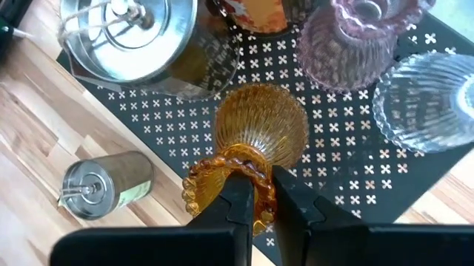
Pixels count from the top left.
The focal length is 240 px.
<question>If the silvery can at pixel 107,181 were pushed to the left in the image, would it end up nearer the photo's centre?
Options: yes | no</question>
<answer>no</answer>
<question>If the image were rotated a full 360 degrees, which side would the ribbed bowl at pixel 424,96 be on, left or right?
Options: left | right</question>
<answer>right</answer>
